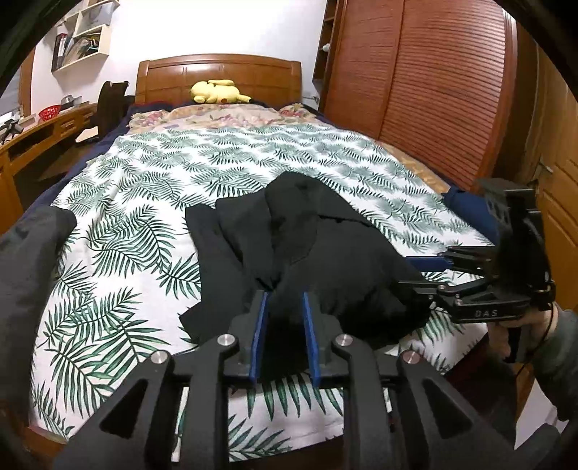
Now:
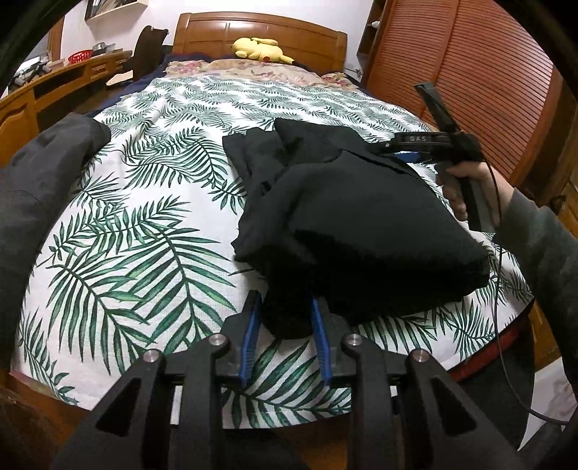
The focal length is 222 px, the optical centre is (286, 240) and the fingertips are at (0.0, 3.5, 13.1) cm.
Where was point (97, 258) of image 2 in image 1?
[80, 345]
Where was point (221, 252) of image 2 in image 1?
[164, 338]
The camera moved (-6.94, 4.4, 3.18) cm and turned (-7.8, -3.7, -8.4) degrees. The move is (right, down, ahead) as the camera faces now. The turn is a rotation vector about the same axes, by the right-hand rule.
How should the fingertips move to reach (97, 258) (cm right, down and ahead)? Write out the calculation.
In image 1: (80, 345)
Lens distortion: too large to triangulate
Depth ≈ 12.7 cm
Right of the camera ≈ -14.9 cm
Down from the camera ≈ 1.4 cm
From the fingertips = (right, down, depth) - fingertips = (-14.9, 1.4, 12.7) - (0.0, 3.5, 13.1) = (-14.9, -2.1, -0.4) cm
Is that point where the fingertips would close? no
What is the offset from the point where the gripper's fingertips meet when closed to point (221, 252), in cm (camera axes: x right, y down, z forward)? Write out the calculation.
In image 1: (164, 338)
Lens distortion: too large to triangulate
Depth ≈ 16.2 cm
Right of the camera ≈ -4.9 cm
Down from the camera ≈ 0.9 cm
From the fingertips = (right, down, depth) - fingertips = (-4.9, 0.9, 16.2) - (0.0, 3.5, 13.1) = (-4.9, -2.6, 3.1) cm
Is that point where the fingertips would close? no
